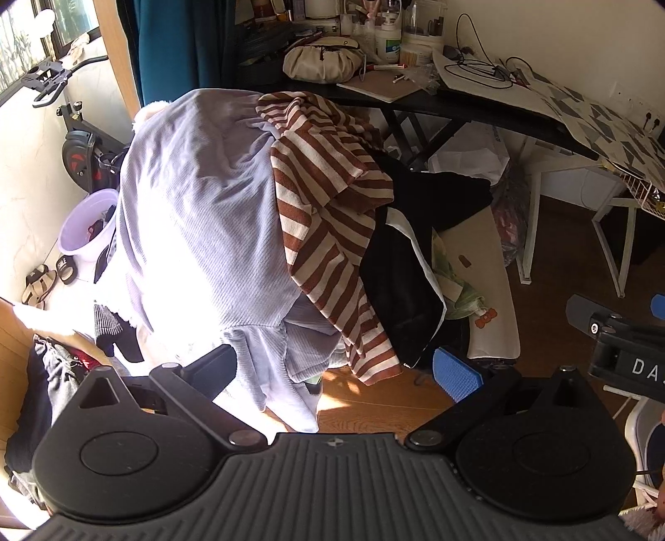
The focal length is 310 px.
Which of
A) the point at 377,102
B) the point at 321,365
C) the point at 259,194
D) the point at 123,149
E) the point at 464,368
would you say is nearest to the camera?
the point at 464,368

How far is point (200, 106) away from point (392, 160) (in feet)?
1.285

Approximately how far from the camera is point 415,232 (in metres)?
0.544

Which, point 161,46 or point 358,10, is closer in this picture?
point 161,46

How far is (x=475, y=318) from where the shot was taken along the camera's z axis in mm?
589

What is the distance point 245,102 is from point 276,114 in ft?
0.267

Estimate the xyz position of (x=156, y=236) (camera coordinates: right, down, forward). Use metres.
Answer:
(-0.288, -0.057, 0.440)

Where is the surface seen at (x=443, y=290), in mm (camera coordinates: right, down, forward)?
(213, 35, 583)

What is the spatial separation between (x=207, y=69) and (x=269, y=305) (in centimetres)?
64.2

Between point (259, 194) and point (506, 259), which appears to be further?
point (506, 259)

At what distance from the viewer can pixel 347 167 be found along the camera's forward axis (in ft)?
1.467

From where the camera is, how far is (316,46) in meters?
0.696

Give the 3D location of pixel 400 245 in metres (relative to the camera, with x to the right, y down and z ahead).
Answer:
(0.111, -0.046, 0.518)

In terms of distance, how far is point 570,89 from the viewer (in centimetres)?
87.1

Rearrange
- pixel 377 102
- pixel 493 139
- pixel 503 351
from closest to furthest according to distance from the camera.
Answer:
pixel 503 351, pixel 377 102, pixel 493 139

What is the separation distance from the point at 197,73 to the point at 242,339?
66.5 cm

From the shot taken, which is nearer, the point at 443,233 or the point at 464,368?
the point at 464,368

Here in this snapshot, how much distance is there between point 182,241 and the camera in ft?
1.334

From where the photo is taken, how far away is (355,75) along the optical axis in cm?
74.8

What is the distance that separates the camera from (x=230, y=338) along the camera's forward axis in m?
0.410

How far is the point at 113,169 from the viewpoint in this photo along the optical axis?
3.433 ft

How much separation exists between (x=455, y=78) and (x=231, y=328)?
0.828 metres

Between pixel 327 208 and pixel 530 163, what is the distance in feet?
4.073
